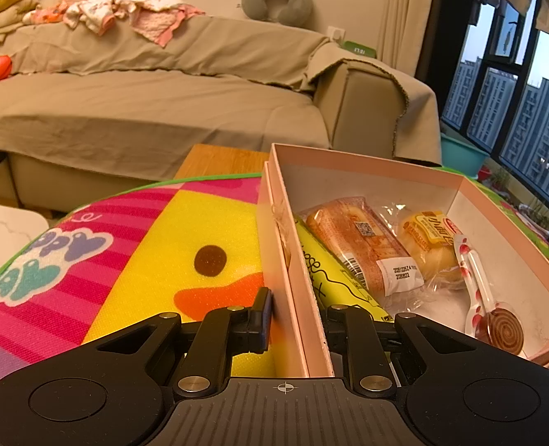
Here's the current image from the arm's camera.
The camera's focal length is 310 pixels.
What is the depth value of the spot at [346, 193]? No need to be exact.
25 centimeters.
Give the 3D distance separating the spot at [419, 10] and the spot at [338, 36]. No need to be exact.
53 centimeters.
Under 13 centimeters from the camera, the spot at [238, 253]?
No.
